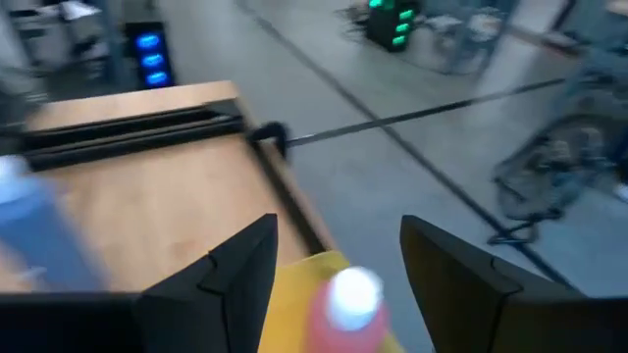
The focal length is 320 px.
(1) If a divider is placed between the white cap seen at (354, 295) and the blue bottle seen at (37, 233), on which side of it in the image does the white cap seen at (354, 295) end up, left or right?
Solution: Right.
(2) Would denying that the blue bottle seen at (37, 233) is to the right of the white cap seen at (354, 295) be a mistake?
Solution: No.
